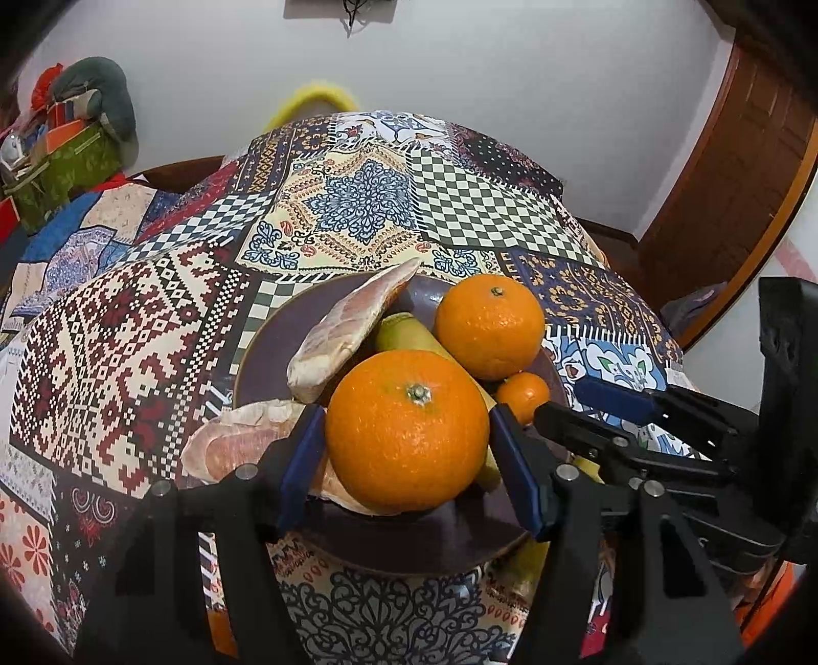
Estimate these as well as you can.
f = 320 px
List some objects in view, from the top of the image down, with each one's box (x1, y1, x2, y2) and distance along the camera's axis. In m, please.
1. yellow curved object: [264, 82, 358, 132]; 0.978 m
2. peeled pomelo segment: [287, 258, 422, 403]; 0.137 m
3. dark purple plate: [234, 273, 567, 577]; 0.129 m
4. yellow banana: [375, 313, 501, 491]; 0.172 m
5. peeled pomelo segment: [181, 400, 304, 483]; 0.111 m
6. peeled pomelo segment: [310, 458, 397, 516]; 0.108 m

